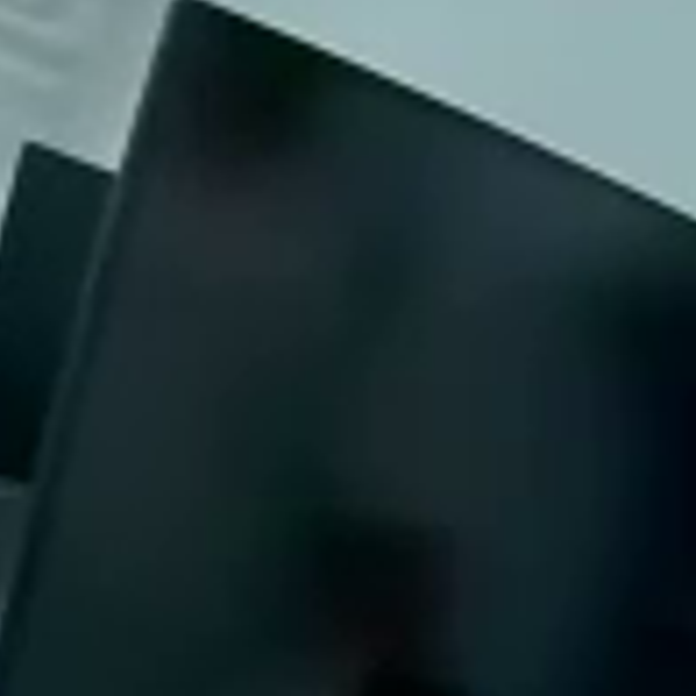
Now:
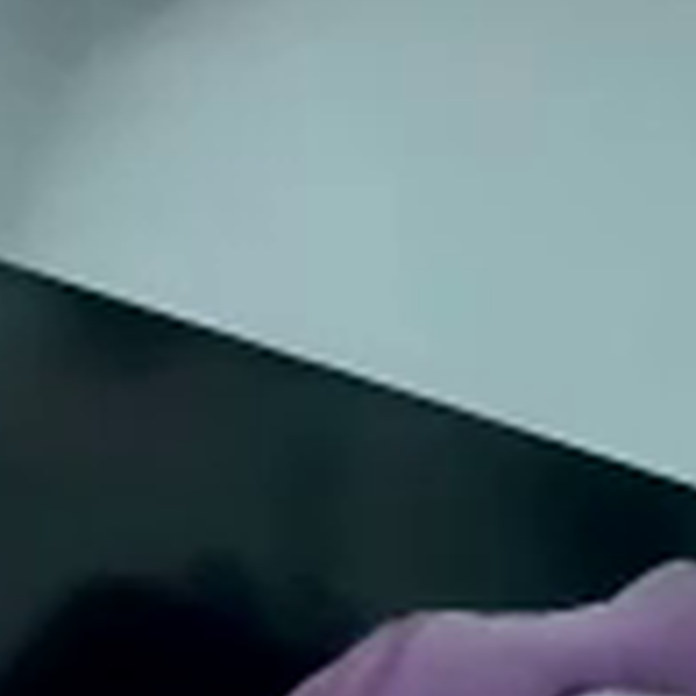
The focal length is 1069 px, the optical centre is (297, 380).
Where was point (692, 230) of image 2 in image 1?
out of view
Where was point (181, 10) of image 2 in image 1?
out of view
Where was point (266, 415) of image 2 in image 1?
[449, 171]
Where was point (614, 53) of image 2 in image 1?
out of view
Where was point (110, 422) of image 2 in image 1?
[315, 165]
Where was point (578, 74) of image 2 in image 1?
out of view
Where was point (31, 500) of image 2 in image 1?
[245, 228]
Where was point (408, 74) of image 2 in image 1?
out of view
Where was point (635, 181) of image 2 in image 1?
out of view
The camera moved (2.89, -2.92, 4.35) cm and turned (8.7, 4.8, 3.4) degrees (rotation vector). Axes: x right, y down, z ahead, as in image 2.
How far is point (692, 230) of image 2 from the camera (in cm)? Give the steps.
Match in image 1: out of view, so can't triangulate
Estimated depth ≈ 144.3 cm
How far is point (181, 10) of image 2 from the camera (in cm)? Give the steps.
Match in image 1: out of view, so can't triangulate
Estimated depth ≈ 307.7 cm
